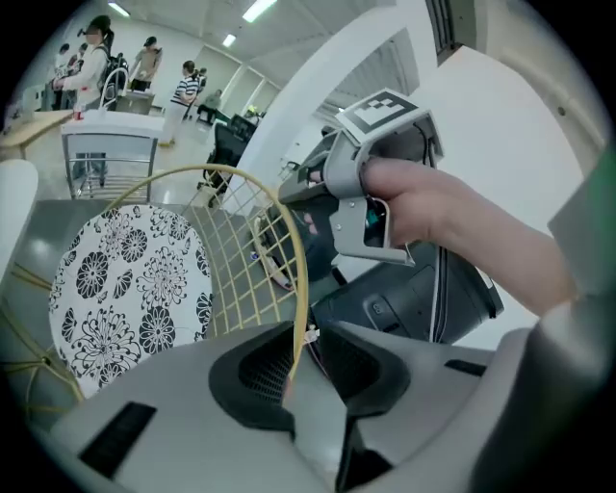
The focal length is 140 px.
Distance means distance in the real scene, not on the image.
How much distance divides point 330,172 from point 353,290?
714 mm

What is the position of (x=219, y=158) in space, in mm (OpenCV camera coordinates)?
(-904, -920, 1232)

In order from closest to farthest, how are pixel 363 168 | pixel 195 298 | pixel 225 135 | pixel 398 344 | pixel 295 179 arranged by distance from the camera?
1. pixel 398 344
2. pixel 363 168
3. pixel 295 179
4. pixel 195 298
5. pixel 225 135

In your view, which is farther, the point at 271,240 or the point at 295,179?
the point at 271,240

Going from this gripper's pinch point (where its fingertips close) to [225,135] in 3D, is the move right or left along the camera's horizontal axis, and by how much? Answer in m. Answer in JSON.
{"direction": "left", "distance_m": 0.733}

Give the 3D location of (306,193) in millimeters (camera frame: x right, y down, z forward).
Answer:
(-1, -61, 158)

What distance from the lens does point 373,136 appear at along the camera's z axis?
0.316ft

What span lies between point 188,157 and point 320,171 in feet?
10.160

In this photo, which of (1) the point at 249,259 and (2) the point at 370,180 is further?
(1) the point at 249,259

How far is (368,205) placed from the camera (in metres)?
0.119

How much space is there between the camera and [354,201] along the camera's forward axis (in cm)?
12.1

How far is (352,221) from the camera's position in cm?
12.4

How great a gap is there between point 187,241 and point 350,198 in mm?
338

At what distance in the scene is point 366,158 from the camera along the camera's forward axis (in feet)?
0.360

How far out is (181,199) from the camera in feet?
4.319

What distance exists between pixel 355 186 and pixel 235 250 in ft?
3.359

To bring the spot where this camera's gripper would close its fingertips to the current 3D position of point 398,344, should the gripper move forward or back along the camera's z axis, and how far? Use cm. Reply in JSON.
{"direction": "back", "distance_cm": 4.8}

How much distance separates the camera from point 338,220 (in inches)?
5.24

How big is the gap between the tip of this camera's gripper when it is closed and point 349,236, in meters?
0.072

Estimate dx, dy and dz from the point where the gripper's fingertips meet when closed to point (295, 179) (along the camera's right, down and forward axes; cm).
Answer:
(-2.2, -13.4, 5.3)

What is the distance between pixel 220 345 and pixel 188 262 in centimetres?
27.9

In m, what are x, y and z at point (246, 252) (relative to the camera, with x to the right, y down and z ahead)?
(-0.449, 0.040, 1.029)

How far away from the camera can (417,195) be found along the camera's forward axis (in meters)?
0.103

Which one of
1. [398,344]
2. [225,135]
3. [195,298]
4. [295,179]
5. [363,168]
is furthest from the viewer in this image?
[225,135]

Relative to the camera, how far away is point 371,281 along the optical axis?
2.209 feet

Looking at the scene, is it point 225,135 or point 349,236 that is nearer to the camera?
point 349,236

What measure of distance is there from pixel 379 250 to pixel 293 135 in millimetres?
1184
